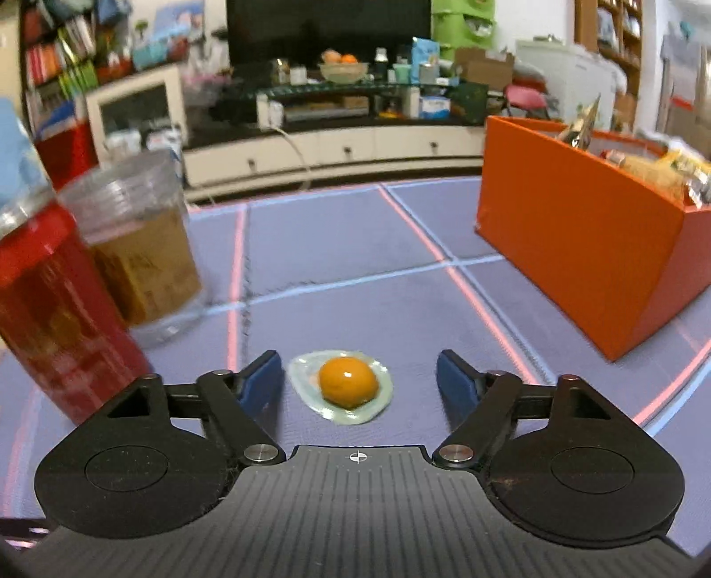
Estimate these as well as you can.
What's the distance to the egg candy at (341, 386) from the camera position? Roughly is fine.

roughly 145 millimetres

How much distance separates the camera from the spot at pixel (208, 41)? Roughly is fine.

roughly 1331 millimetres

Of the spot at pixel (489, 160) and the spot at pixel (110, 99), which has the smaller depth?

the spot at pixel (489, 160)

Looking at this photo, is the spot at pixel (311, 249) or the spot at pixel (278, 33) farther from where the picture was taken?

the spot at pixel (278, 33)

